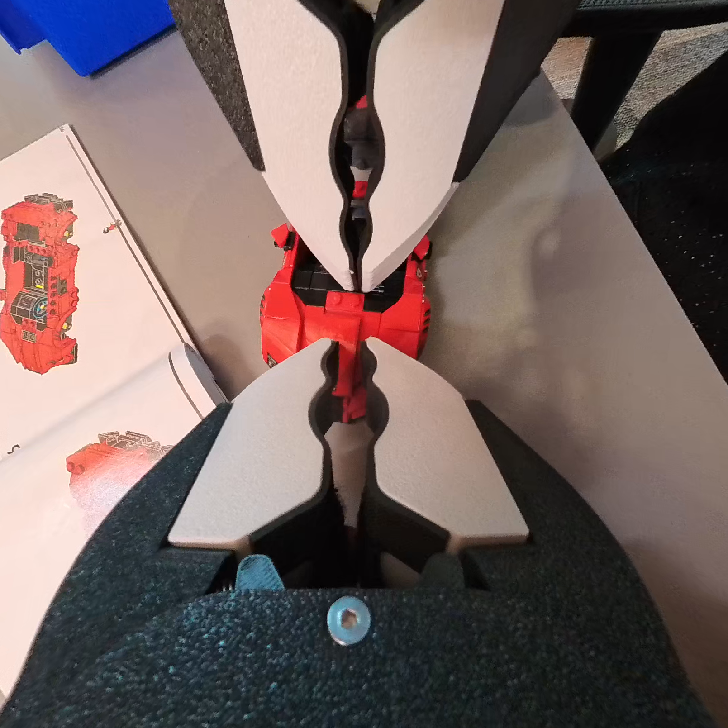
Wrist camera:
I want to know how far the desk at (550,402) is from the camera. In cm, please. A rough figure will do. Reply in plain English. Somewhere near 16 cm.
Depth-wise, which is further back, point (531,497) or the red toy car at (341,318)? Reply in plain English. It would be the red toy car at (341,318).
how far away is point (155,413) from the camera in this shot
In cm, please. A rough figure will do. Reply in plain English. That's 15 cm.
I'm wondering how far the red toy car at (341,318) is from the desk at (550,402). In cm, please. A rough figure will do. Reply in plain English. They're about 10 cm apart.
